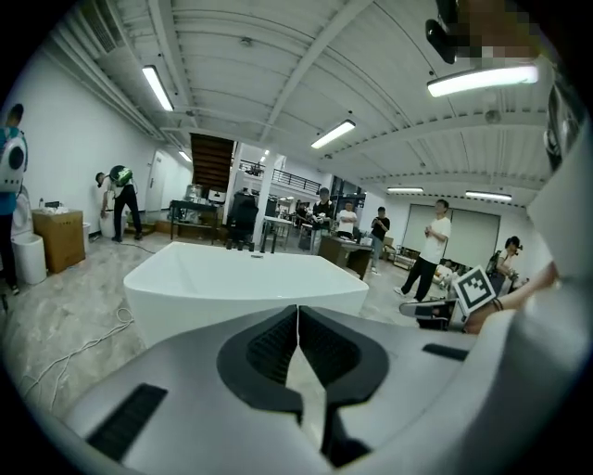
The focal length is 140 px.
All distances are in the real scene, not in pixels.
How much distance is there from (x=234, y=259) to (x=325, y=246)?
1467 mm

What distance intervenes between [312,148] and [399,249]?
16.361 ft

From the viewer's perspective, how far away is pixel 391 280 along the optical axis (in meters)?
2.940

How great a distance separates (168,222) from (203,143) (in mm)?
2426

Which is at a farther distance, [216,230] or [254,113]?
[216,230]

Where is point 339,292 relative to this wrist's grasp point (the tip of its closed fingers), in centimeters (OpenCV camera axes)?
(25.5, 28.2, 68.3)

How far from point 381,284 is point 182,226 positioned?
4.752 meters

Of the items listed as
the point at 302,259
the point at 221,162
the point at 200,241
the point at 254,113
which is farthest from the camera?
the point at 221,162

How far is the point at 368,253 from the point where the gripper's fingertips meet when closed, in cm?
242.7

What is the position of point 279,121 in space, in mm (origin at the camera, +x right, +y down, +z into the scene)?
(-355, -2494, 2496)

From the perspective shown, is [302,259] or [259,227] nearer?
[302,259]

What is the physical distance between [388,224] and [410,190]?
1.501m

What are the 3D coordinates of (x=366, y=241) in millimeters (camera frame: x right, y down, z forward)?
(1139, 73, 2125)

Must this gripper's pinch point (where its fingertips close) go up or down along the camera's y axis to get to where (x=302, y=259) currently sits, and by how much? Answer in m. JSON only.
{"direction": "down", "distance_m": 0.163}

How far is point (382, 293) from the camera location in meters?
2.179

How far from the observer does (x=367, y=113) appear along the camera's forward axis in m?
1.720

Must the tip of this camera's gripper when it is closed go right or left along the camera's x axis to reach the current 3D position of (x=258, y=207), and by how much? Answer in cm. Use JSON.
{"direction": "left", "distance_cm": 97.2}

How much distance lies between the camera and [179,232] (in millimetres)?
2867

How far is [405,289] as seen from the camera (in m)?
2.169

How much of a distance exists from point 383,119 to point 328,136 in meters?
1.024

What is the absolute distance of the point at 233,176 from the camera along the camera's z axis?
3677 mm

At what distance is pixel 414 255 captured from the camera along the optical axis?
4.571 metres

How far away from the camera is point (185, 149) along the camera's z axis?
3760mm

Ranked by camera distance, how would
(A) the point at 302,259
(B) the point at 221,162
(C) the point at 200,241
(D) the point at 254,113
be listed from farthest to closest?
1. (B) the point at 221,162
2. (C) the point at 200,241
3. (D) the point at 254,113
4. (A) the point at 302,259

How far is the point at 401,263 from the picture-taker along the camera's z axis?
4.596 m

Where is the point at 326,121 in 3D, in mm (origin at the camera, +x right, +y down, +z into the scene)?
(594, -2250, 2228)

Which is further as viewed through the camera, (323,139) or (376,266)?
(376,266)
